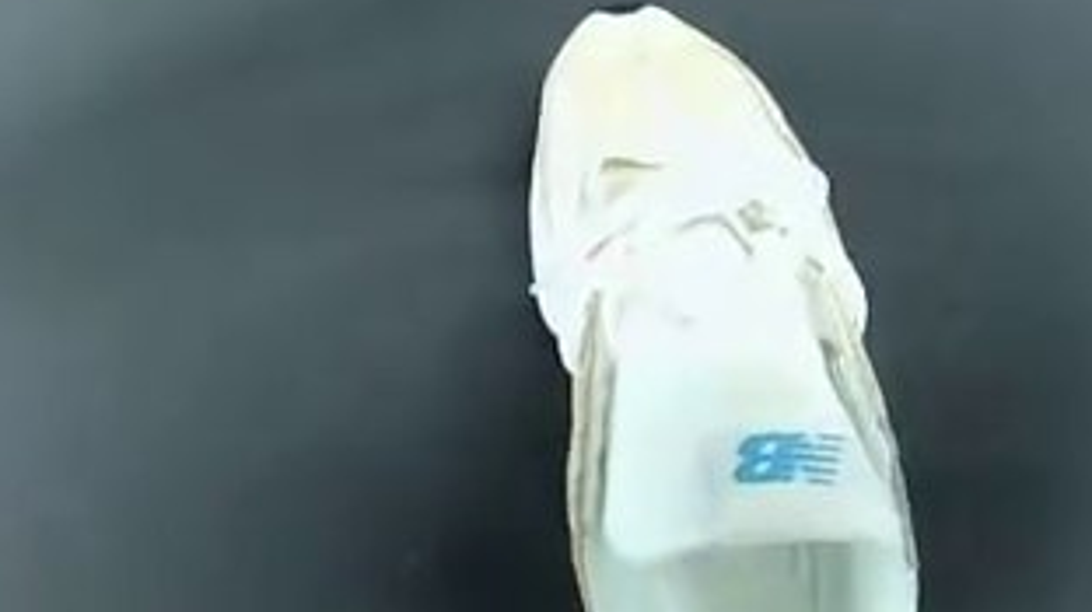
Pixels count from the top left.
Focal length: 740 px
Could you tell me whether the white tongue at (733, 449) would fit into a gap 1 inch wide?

nope

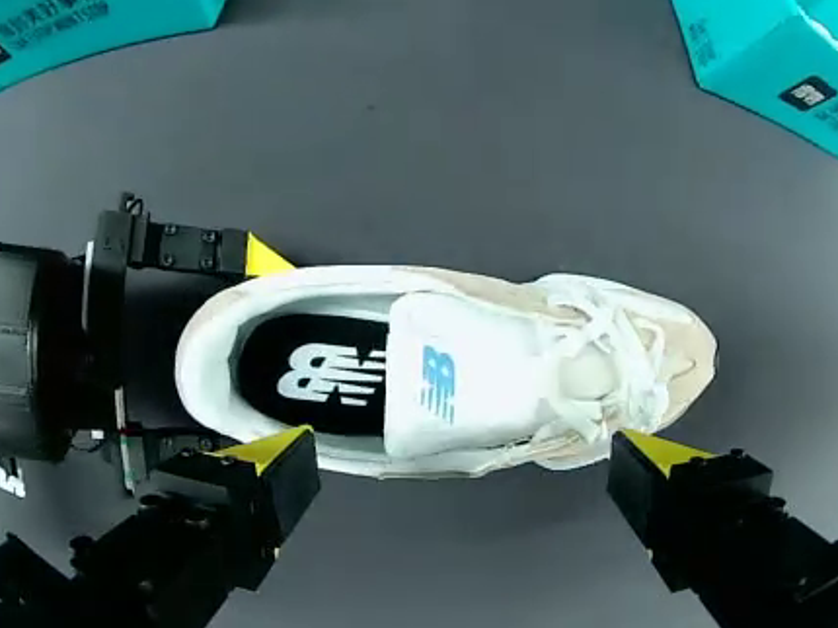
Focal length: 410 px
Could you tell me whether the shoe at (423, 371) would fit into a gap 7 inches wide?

yep

